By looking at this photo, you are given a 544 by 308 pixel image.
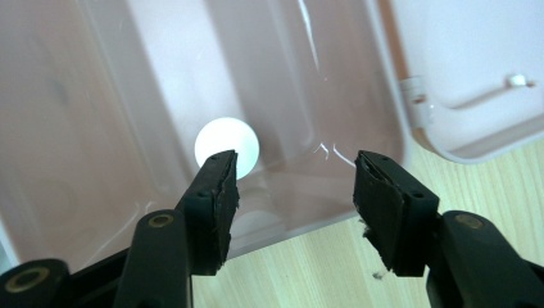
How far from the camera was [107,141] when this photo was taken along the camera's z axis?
0.725 ft

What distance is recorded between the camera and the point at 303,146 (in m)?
0.234

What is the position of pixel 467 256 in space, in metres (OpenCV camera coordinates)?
(0.037, 0.020, 0.053)

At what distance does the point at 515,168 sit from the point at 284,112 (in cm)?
22.2

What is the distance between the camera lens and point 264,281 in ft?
0.810

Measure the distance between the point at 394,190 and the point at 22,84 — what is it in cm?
26.7

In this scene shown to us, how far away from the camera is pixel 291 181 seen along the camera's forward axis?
23.3cm

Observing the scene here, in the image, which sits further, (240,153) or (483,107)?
(240,153)

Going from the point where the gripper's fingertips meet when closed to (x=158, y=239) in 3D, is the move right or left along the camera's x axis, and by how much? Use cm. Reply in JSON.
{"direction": "left", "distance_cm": 3.3}

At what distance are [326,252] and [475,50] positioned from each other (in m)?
0.185

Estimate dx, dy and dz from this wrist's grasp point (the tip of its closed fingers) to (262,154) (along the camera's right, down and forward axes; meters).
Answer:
(-0.016, -0.006, 0.117)

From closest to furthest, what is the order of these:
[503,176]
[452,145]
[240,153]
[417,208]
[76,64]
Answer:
[417,208] → [452,145] → [240,153] → [76,64] → [503,176]

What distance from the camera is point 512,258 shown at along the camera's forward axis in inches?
2.07

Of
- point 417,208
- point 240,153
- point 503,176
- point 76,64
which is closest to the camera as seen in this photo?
point 417,208

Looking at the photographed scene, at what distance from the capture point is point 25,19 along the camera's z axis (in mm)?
205

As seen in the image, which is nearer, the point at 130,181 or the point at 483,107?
the point at 483,107

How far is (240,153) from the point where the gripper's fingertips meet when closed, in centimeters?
6.7

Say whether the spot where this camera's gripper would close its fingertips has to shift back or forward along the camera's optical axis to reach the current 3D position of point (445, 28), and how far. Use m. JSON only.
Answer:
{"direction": "forward", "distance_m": 0.031}

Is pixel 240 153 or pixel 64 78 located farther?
pixel 64 78

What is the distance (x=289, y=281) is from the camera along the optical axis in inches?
9.80

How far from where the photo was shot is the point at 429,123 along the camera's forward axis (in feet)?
0.348

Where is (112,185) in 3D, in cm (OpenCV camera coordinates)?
(-12.9, 2.6, 22.5)

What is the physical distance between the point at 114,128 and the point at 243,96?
0.344 feet

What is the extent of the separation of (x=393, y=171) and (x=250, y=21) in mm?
182

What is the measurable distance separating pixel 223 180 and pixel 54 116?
207 mm

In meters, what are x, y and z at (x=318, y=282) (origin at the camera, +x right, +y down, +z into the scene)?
(0.043, 0.117, 0.252)

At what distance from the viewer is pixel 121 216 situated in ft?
0.750
